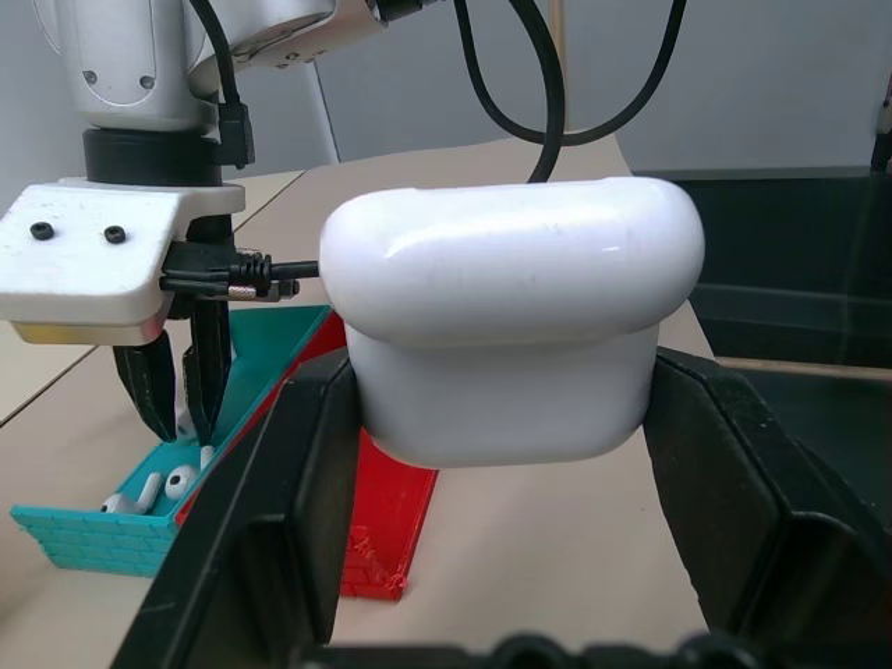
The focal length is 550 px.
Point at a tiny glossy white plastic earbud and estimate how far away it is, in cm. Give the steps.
Position in the image: (172, 488)
Edge pixels: (167, 497), (190, 466)
Size in the image = sqrt((190 - 167)^2 + (497 - 466)^2) = 39 px
Physical size ≈ 1.5 cm
Distance = focal length * physical size / size in the image = 550 * 1.5 / 39 = 21.2 cm
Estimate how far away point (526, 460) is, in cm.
9.3
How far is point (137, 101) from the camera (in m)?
0.195
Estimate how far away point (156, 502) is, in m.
0.225
